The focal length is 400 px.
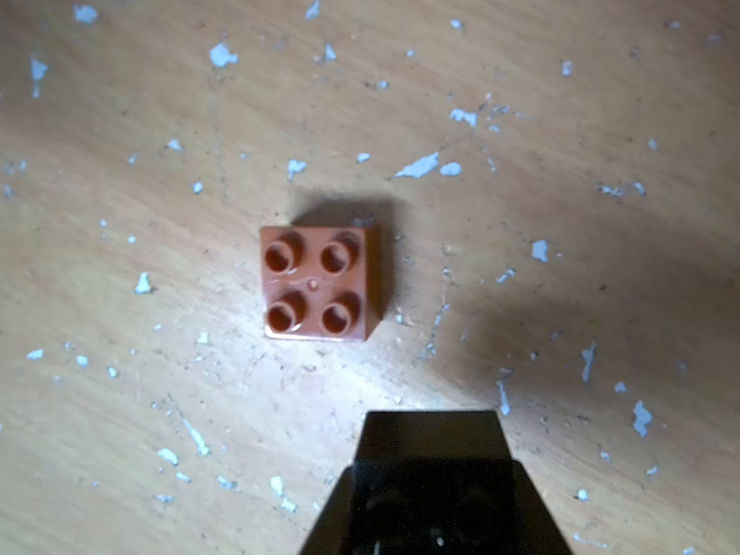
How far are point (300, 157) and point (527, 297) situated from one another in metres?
0.09

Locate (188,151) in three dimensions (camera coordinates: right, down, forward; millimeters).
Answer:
(-61, -40, 143)

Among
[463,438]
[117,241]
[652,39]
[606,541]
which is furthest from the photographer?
[117,241]

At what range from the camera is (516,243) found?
12.2cm

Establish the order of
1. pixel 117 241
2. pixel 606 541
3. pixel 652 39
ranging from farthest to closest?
pixel 117 241
pixel 606 541
pixel 652 39

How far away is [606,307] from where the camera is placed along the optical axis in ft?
0.39

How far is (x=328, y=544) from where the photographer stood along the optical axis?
0.07 meters

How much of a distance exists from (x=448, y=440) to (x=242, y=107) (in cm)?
11.6

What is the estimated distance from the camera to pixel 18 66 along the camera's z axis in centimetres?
15.2

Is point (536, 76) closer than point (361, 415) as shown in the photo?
Yes

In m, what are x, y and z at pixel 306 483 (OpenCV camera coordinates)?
(-0.022, 0.070, 0.152)

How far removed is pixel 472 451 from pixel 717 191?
0.346 feet

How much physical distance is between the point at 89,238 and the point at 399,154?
0.12 m

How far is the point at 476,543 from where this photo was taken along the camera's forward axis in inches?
2.78

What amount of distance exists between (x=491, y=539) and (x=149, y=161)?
0.15 m

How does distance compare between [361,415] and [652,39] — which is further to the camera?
[361,415]

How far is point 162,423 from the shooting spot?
0.531 ft

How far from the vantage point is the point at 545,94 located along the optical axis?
0.11m

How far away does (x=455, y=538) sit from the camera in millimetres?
73

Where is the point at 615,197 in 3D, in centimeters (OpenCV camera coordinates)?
(7.6, -2.3, 11.3)

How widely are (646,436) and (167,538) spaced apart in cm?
18.0

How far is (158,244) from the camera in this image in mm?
151

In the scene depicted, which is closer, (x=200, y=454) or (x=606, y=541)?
(x=606, y=541)
